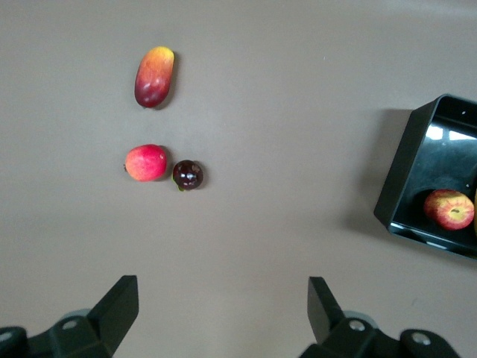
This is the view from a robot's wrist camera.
Q: Quick question, how long is the mango @ (154, 71) in m? Digits only.
A: 0.116
Q: Give me the direct distance from the apple @ (448, 206) to the small dark round fruit @ (188, 174). [m] Digits only.
A: 0.473
Q: what's the real distance the mango @ (154, 71) to the box @ (436, 153)
[m] Digits only.
A: 0.564
